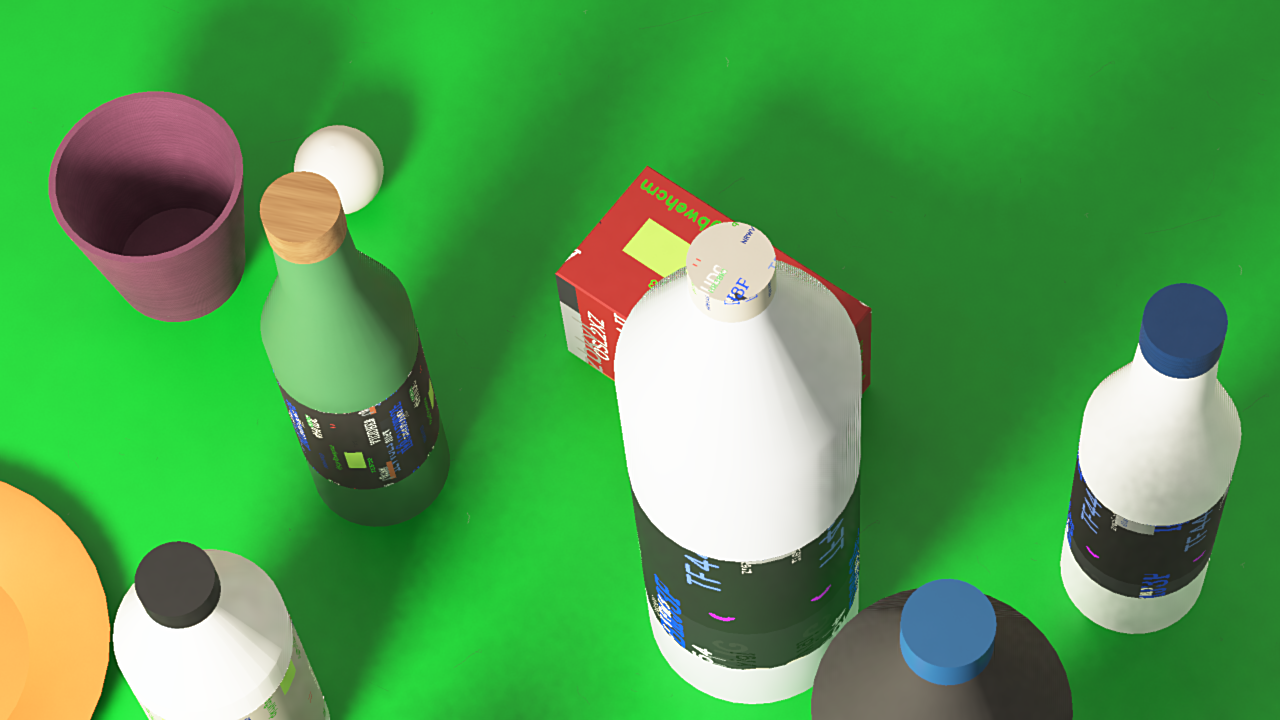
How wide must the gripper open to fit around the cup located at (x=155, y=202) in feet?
roughly 0.3 feet

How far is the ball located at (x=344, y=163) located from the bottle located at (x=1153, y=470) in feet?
Close to 1.3 feet.

